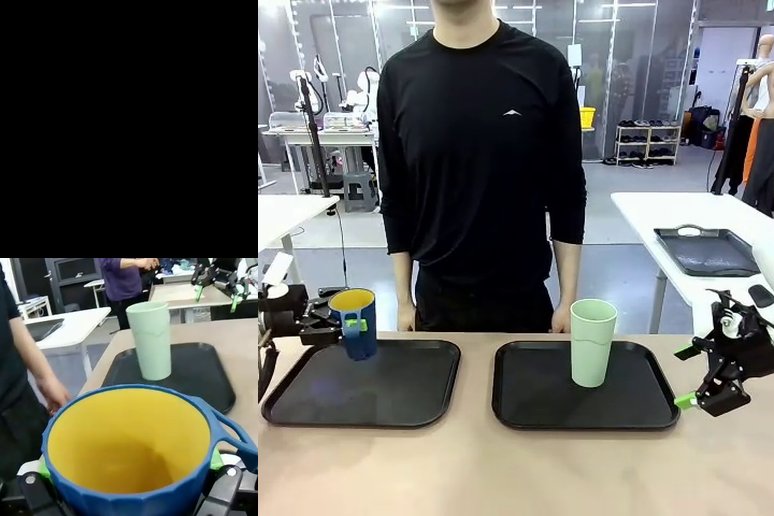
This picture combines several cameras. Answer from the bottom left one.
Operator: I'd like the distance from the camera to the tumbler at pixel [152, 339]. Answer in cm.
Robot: Around 52 cm.
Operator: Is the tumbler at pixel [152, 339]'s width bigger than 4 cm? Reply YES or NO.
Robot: YES
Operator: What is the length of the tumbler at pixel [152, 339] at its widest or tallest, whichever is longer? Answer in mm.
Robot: That's around 175 mm.
